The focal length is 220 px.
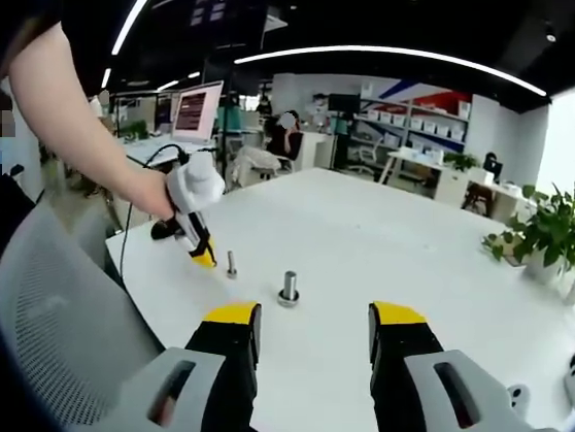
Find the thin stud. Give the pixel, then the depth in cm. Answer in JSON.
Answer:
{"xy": [231, 264], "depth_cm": 39.8}

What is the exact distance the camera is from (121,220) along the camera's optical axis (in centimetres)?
169.7

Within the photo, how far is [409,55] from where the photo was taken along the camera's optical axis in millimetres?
3315

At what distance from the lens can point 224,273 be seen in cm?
41.1

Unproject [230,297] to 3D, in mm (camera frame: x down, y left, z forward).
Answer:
(143, 102, 356)

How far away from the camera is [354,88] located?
15.353 feet

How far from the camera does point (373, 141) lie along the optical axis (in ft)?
15.594

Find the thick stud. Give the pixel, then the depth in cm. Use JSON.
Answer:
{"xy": [289, 289], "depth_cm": 34.0}

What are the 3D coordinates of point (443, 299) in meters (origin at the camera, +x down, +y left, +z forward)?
(0.182, -0.323, 0.347)

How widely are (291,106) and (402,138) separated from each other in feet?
10.323

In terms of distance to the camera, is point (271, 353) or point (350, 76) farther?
point (350, 76)

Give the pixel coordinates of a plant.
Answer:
(548,231)

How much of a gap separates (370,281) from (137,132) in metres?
3.301

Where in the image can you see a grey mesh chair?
[54,311]

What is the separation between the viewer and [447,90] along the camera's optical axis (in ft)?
10.976

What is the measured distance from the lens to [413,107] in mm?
3943

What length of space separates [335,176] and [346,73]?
5110mm

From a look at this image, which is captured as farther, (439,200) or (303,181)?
(439,200)

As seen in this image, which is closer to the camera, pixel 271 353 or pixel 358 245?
pixel 271 353

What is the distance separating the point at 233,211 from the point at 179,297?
1.191 ft

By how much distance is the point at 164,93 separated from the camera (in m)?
3.928
